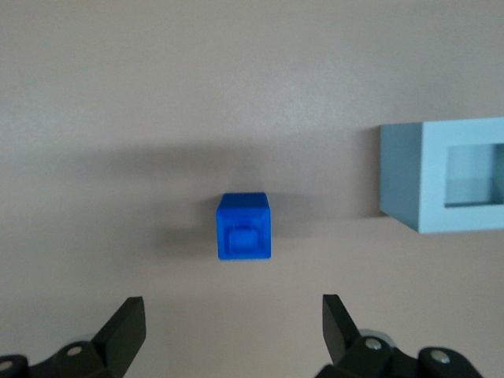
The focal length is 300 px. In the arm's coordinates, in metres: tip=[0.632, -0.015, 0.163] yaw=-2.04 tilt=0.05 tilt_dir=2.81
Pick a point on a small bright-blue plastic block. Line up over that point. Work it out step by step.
Small bright-blue plastic block: at (244, 214)
Where the gripper would land: (243, 234)
Gap right in the picture ≈ 0.001 m
Gap up in the picture ≈ 0.016 m
Picture right, in the arm's axes = (cos(yaw), sin(yaw)) = (cos(-2.04), sin(-2.04)) = (-0.452, -0.892)
Picture up, in the arm's axes = (-sin(yaw), cos(yaw)) = (0.892, -0.452)
Move = gap right · picture right + gap up · picture up = 0.001 · (-0.452, -0.892) + 0.016 · (0.892, -0.452) = (0.014, -0.008) m
Goal = tip + move = (0.632, -0.015) + (0.014, -0.008) = (0.646, -0.023) m
Distance to move = √(0.014² + (-0.008)²) = 0.016 m
Lined up before moving (within 0.02 m)? 0.016 < 0.02, so yes
